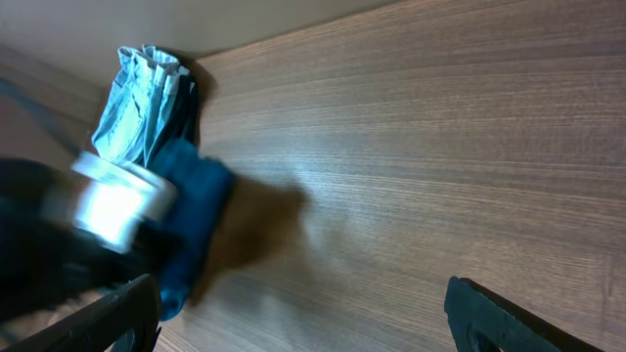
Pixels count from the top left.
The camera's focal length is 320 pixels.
Measured against the claw, the blue cloth at (192, 228) lies left.
The depth of the blue cloth at (192, 228) is 41.2 centimeters.
